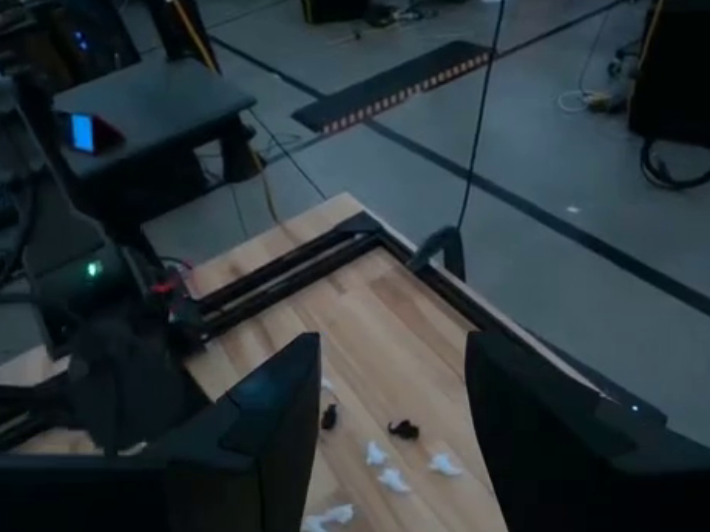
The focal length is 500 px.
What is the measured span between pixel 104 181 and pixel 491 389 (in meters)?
1.01

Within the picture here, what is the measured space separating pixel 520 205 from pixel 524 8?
104.74 inches

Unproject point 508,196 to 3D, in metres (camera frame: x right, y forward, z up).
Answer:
(0.691, 2.286, 0.313)

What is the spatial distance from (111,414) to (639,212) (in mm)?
2183

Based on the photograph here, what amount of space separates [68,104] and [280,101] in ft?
8.21

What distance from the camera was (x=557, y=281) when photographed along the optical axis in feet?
6.06

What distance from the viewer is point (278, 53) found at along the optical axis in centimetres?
446.8

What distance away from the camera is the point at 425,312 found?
70.5 cm

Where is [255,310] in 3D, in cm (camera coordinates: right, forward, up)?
(-15.3, 76.7, -6.8)

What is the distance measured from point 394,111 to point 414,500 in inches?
115.41

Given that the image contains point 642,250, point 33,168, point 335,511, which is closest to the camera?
point 33,168

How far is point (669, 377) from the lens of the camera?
148.5 centimetres

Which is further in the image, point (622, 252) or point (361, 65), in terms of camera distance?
point (361, 65)

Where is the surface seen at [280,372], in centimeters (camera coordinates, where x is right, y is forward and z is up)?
(-1.3, 8.4, -1.8)

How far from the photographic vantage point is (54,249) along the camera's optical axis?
373mm

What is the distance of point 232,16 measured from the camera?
5.51 meters

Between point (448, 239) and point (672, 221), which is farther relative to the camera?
point (672, 221)

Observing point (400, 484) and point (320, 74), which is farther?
point (320, 74)

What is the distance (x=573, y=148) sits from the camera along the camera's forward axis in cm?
246.3

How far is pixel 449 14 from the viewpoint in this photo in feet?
14.29

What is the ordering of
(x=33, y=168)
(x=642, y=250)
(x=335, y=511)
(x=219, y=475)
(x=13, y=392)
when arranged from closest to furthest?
(x=219, y=475) < (x=33, y=168) < (x=335, y=511) < (x=13, y=392) < (x=642, y=250)

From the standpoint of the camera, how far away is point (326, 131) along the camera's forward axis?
3.12 metres

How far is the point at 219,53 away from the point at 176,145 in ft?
14.10
